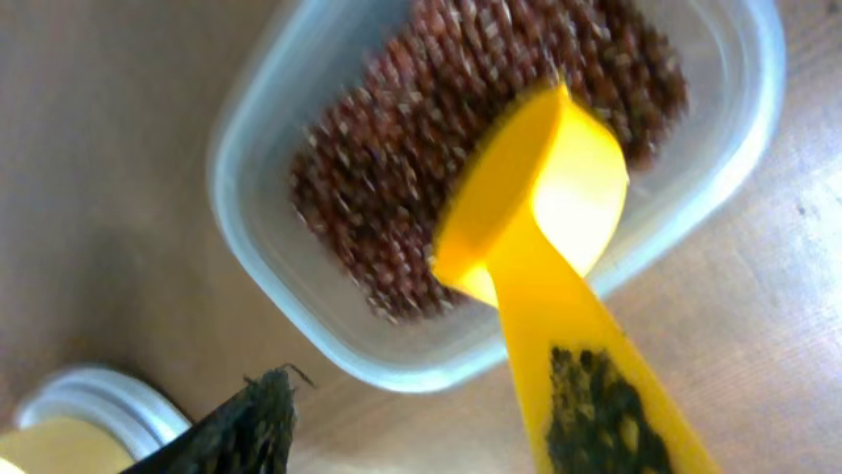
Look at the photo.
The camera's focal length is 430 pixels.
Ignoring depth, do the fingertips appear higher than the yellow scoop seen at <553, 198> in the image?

no

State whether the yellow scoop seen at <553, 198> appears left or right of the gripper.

right

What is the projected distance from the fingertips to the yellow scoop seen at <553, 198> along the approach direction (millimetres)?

31 millimetres

